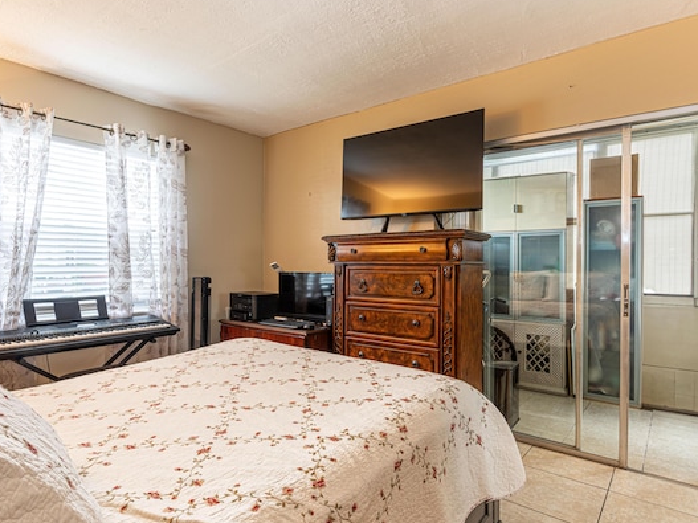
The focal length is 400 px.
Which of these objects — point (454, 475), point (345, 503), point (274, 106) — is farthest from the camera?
point (274, 106)

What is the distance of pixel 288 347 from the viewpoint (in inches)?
88.4

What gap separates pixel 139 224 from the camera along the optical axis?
10.8 feet

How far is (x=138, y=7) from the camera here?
2.14 m

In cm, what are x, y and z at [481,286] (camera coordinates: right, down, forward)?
(92, 18, 285)

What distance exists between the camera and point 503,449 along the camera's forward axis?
1631 millimetres

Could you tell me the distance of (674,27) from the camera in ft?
7.67

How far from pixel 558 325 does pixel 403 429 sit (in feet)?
6.88

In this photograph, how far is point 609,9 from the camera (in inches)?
87.2

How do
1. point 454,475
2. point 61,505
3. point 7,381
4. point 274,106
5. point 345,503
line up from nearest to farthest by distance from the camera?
1. point 61,505
2. point 345,503
3. point 454,475
4. point 7,381
5. point 274,106

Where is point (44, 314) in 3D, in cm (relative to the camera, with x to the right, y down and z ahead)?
(-210, 36, 274)

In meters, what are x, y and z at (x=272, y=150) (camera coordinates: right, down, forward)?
(-0.83, -1.20, 4.37)

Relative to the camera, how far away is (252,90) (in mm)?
3221

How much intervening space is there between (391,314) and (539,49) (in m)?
1.97

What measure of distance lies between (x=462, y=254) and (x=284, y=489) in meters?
1.94

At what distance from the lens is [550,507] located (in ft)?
6.95

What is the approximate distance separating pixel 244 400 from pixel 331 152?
2906 millimetres

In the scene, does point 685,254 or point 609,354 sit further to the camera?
point 685,254

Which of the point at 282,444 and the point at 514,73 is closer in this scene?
the point at 282,444

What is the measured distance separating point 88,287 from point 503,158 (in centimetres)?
332

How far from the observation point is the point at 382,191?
3.26 meters

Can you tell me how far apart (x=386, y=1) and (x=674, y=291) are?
3.46 meters

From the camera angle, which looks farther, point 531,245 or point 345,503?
point 531,245
